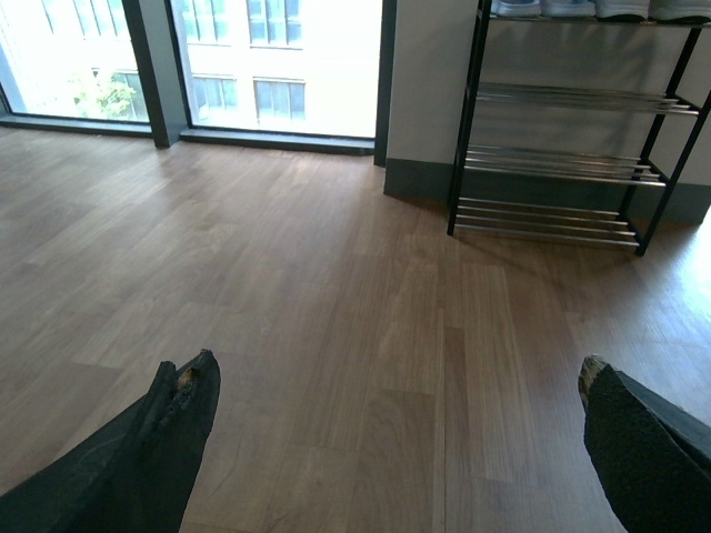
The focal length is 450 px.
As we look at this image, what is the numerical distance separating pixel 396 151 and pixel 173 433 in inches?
51.56

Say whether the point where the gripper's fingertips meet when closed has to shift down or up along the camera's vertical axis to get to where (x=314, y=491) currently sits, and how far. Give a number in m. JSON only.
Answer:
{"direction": "down", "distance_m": 0.275}

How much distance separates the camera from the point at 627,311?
914 millimetres

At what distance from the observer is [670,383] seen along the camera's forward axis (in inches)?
29.48

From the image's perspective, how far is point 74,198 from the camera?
1356 millimetres

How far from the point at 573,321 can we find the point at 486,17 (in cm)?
66.3

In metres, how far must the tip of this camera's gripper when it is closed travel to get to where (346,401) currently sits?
0.645

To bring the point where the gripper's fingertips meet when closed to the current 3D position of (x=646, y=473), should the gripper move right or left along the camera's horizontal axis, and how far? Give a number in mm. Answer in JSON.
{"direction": "right", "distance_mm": 43}

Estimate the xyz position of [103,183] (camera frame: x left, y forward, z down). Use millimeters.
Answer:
(828, 1449, -292)

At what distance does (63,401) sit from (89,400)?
40 millimetres

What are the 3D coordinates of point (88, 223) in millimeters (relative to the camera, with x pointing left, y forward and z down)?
(740, 1219, -135)

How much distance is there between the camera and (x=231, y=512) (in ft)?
1.882

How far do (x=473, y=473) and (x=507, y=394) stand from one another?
162 millimetres

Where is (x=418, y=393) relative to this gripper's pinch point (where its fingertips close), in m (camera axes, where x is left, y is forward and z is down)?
(-0.095, 0.630, 0.179)

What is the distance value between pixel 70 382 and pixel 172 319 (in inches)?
8.04

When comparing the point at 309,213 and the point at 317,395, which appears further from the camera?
the point at 309,213

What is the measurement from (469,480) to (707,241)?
1.013 metres

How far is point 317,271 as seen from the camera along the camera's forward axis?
1026 mm

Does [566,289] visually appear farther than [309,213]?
No

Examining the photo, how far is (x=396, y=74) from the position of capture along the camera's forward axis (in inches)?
47.43

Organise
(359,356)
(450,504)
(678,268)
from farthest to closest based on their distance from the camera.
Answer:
(678,268) > (359,356) > (450,504)

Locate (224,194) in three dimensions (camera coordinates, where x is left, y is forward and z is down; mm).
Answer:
(406, 1380, -242)

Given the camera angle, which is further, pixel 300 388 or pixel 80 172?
pixel 80 172

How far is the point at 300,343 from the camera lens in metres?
0.826

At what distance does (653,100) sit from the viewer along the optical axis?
3.610 ft

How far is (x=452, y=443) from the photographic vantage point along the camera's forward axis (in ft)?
2.150

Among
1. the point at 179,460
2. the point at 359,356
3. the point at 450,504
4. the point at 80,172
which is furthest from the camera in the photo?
the point at 80,172
